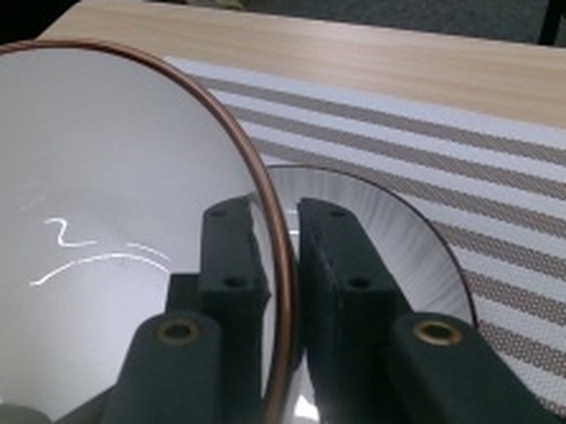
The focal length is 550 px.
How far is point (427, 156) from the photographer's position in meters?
0.33

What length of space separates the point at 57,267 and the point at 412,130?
233mm

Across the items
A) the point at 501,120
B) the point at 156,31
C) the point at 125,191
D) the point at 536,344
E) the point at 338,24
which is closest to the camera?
the point at 125,191

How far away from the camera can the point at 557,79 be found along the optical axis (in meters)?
0.34

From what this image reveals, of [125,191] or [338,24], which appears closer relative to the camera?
[125,191]

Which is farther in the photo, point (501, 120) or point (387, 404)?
point (501, 120)

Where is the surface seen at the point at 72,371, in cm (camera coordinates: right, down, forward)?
(-6.7, 5.1, 16.9)

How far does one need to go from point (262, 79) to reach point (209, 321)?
1.134ft

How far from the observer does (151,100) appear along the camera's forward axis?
0.14 m

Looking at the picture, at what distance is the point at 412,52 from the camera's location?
1.264ft

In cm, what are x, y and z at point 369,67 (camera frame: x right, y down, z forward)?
(5.8, -9.9, 38.4)

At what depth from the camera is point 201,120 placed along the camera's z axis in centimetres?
13.5

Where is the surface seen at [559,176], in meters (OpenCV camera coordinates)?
(0.141, -0.018, 0.299)

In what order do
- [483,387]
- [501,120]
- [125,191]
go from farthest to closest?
[501,120]
[125,191]
[483,387]

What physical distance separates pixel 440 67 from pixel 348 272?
32.0 cm

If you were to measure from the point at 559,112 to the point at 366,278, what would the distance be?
29.3 centimetres

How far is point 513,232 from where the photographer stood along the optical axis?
28.4 centimetres

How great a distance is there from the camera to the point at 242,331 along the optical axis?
0.253 ft

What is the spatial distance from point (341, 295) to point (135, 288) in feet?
0.37

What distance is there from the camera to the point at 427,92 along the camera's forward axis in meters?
0.36

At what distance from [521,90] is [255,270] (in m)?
0.31

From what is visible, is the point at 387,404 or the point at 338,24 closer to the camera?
the point at 387,404

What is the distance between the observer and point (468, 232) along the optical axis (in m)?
0.29
